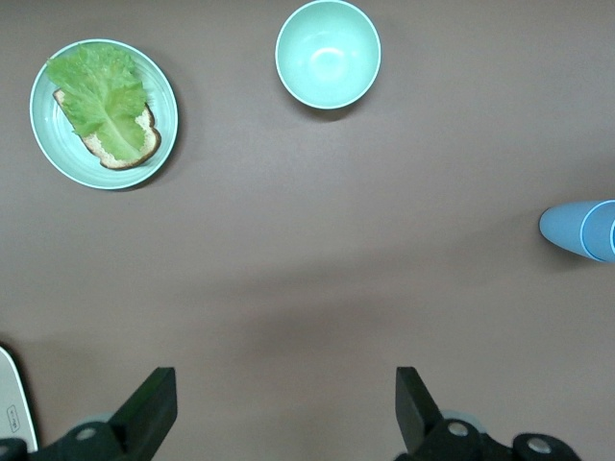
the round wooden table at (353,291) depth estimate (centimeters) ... not in view
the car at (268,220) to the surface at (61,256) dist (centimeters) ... not found
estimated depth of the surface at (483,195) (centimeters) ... 54.9
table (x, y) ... (285,413)
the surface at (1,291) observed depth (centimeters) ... 55.9
